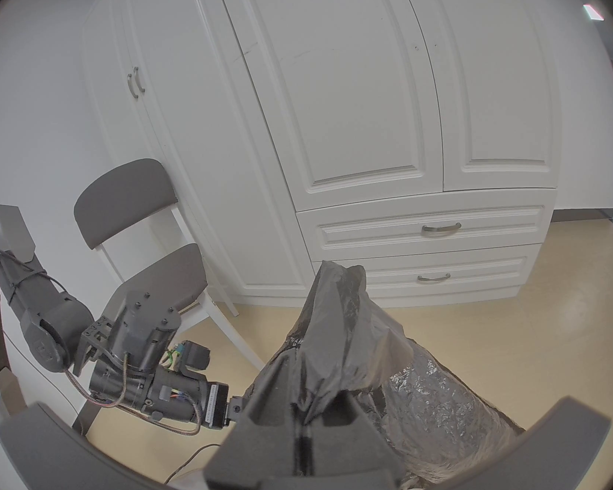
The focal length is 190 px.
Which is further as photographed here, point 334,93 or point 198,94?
point 198,94

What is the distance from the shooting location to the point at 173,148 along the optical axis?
0.51m

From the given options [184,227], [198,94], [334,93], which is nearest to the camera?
[334,93]

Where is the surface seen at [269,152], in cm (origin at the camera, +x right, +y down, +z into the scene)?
(-9.4, -24.2, 46.8)

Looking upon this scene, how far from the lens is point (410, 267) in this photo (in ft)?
1.84

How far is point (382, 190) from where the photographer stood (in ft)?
1.50

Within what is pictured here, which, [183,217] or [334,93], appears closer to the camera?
[334,93]

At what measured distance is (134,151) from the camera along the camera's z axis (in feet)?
1.79

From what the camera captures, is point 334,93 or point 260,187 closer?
point 334,93

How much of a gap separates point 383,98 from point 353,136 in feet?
0.35

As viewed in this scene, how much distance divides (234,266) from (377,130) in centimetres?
68.8

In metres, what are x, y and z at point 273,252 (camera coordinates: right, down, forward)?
(-0.113, 0.026, 0.662)

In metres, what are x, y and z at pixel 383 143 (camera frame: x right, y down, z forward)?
(0.177, -0.233, 0.396)

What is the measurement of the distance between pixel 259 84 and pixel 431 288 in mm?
782

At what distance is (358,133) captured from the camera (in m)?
0.40

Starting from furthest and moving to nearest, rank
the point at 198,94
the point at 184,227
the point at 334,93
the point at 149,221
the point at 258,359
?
the point at 149,221, the point at 184,227, the point at 258,359, the point at 198,94, the point at 334,93

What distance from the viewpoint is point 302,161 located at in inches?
18.31

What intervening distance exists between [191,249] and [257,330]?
0.44 metres

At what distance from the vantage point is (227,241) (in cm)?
68.7

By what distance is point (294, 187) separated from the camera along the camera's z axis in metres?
0.51

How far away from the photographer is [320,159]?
45.2 cm

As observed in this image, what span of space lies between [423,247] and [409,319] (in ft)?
0.95

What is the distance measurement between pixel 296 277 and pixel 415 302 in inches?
17.84
